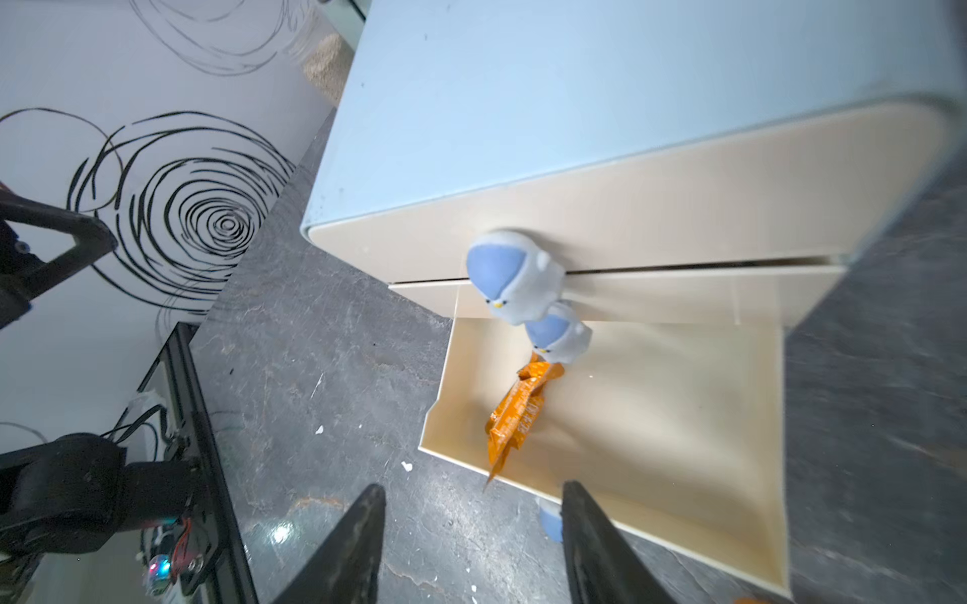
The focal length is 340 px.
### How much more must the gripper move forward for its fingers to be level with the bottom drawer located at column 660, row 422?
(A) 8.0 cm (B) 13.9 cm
A

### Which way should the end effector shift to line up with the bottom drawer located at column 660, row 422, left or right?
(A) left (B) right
B

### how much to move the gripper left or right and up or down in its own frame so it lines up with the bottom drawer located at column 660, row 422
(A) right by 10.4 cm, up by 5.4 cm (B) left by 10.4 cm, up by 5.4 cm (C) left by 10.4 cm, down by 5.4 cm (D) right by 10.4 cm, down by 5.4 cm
D

